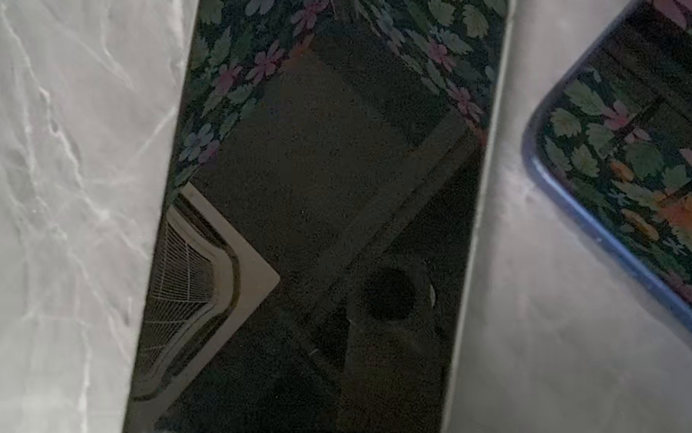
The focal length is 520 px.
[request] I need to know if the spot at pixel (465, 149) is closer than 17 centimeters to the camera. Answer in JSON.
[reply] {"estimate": true}
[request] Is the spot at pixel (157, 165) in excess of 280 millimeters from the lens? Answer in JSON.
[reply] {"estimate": false}
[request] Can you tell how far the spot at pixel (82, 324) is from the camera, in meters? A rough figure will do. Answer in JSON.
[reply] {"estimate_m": 0.12}
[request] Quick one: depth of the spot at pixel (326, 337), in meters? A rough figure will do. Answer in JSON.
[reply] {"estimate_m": 0.12}
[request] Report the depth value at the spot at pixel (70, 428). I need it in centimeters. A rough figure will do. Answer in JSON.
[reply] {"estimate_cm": 12}
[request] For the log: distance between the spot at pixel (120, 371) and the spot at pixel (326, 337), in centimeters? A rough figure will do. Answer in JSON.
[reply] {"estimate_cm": 5}
